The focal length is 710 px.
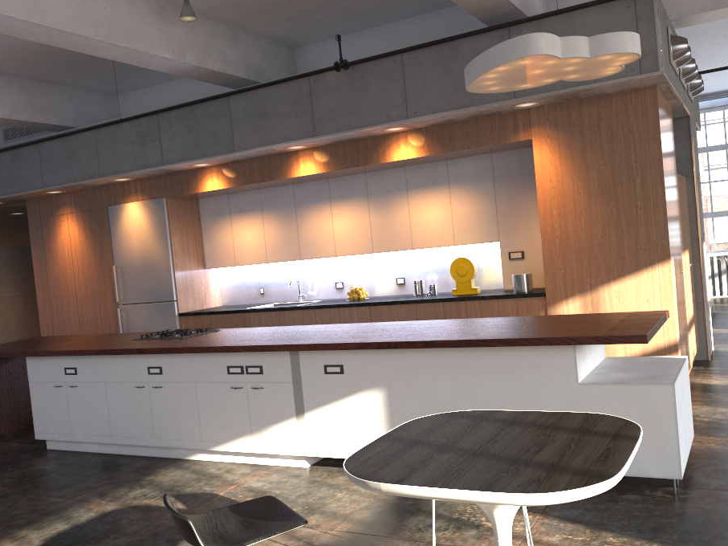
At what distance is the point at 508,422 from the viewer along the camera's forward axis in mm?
2418

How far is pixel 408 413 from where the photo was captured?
190 inches

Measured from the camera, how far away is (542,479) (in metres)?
1.82

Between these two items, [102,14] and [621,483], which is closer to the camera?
[621,483]

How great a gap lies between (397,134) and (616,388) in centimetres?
372

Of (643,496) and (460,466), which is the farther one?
(643,496)

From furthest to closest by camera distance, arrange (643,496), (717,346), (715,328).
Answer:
(715,328) → (717,346) → (643,496)

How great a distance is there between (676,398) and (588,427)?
206cm

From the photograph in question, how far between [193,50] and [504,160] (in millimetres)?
3179

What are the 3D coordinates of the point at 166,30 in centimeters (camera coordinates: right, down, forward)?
(-177, -217, 642)

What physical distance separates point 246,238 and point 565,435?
6.91 m

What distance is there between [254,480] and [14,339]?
23.4 ft

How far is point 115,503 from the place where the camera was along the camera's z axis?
16.2ft

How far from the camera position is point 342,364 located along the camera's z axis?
505 centimetres

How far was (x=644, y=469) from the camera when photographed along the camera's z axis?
4102mm

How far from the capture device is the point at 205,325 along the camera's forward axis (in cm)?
843

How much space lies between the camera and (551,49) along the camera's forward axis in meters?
4.30

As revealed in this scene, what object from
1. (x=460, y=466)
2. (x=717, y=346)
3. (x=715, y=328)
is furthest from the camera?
(x=715, y=328)

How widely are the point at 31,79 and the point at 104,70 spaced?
91 cm

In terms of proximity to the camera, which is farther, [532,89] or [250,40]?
[250,40]

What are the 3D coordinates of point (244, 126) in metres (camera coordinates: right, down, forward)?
(-1.23, -1.50, 7.32)

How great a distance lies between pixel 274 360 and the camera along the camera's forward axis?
5340 mm

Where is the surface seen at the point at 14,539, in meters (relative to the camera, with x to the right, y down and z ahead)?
(-2.17, 1.66, 4.45)
